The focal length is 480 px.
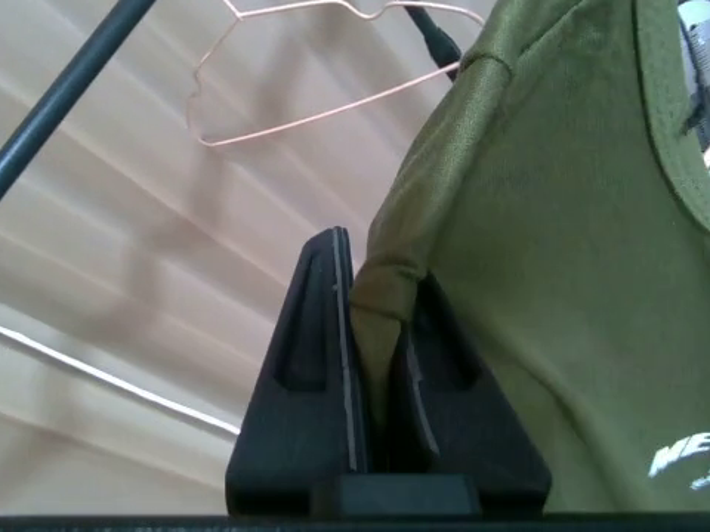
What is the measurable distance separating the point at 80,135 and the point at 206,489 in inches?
26.19

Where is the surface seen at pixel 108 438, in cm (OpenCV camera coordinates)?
(-40.1, 28.1, 75.6)

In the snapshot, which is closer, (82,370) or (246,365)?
(82,370)

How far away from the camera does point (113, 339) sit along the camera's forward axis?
725 mm

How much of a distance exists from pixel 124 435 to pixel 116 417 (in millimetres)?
39

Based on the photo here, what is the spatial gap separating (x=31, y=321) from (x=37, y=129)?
1.271 feet

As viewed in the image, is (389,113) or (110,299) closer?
(110,299)

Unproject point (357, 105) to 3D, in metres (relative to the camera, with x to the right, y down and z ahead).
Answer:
(0.002, -0.302, 0.912)

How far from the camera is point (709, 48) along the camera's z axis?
880mm

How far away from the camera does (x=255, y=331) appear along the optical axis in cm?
87.9

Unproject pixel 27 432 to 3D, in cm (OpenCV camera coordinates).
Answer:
(-48.6, 24.7, 67.8)

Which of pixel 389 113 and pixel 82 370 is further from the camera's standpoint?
pixel 389 113

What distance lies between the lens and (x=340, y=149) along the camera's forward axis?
0.91 meters

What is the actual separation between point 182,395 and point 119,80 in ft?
1.68

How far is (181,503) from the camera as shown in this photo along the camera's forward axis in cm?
85.9

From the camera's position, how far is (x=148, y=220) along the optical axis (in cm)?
72.5

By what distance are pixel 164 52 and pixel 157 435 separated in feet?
2.03

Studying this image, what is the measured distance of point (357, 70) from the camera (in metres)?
0.90

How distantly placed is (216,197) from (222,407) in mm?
382

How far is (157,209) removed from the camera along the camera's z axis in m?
0.73

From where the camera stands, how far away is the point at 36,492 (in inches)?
27.18
